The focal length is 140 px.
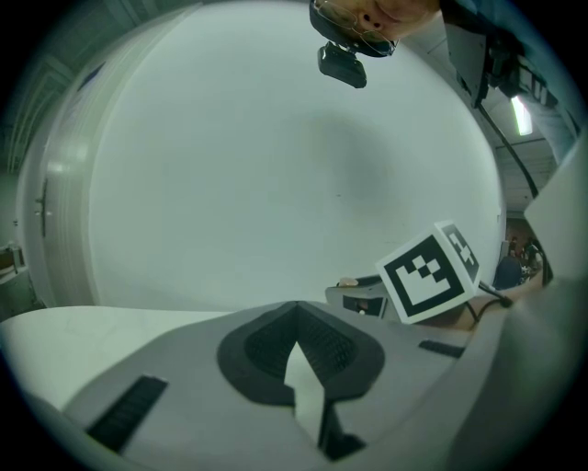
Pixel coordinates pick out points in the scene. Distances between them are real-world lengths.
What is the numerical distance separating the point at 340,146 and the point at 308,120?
8.2cm

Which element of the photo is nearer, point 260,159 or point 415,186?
point 260,159

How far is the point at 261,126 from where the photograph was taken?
0.218 meters

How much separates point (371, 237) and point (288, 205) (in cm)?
19.5

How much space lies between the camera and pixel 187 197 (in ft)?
0.722

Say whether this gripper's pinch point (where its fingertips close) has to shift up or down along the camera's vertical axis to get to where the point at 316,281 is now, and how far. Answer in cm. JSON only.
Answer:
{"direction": "down", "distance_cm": 5.0}

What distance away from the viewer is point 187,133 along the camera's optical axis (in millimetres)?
198

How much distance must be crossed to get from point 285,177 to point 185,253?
0.812 ft

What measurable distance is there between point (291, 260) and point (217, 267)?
0.149 meters

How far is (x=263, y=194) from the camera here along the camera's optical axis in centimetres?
24.1

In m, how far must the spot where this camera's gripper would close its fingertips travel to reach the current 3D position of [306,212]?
0.176

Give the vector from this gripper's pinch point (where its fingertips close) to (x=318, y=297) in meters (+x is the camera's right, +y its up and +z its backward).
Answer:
(0.046, -0.091, -0.188)

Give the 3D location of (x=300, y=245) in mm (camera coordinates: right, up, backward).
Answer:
(12, -21, -268)

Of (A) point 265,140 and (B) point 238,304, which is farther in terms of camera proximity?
(B) point 238,304

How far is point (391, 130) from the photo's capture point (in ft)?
0.799

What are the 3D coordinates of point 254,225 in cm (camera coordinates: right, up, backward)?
(-7.5, 1.5, -24.9)

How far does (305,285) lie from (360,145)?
0.319 metres

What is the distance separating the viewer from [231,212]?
9.38 inches

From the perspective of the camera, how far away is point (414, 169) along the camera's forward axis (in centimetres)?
26.6

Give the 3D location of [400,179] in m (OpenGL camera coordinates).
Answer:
(0.246, 0.127, -0.266)

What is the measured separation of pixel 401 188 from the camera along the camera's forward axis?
0.886ft

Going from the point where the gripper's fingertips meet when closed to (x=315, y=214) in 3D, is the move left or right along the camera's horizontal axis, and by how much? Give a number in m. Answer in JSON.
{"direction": "right", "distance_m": 0.032}

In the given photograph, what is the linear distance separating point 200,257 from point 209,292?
3.29 inches

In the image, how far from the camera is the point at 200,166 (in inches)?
8.46
